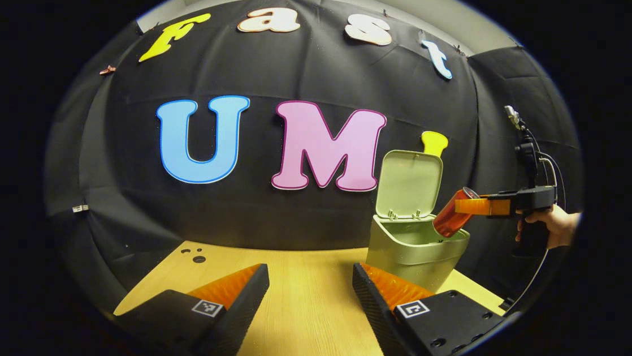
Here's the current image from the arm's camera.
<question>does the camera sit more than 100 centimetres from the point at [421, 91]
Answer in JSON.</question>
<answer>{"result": false}</answer>
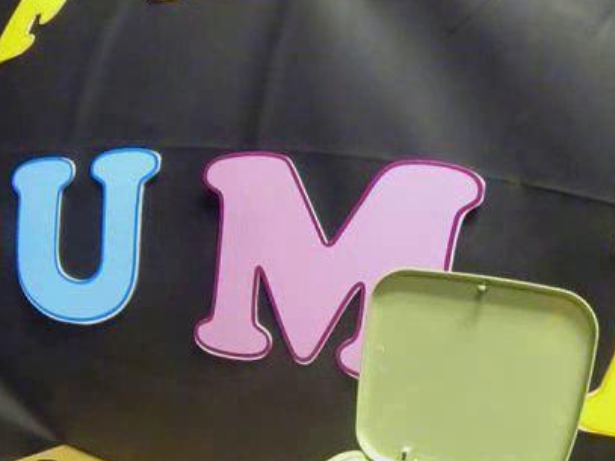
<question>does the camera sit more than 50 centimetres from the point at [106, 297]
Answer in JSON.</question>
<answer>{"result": true}</answer>
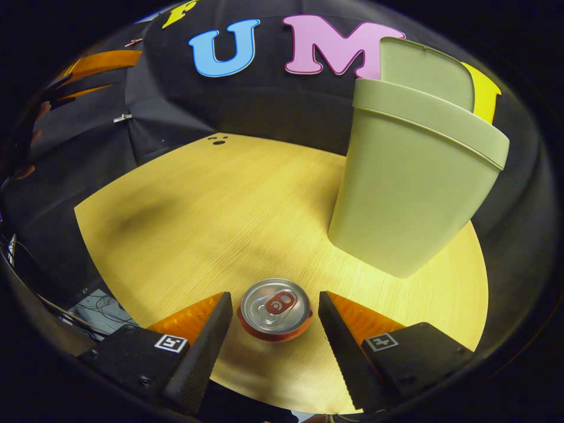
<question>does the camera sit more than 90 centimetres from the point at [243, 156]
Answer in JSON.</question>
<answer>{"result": false}</answer>
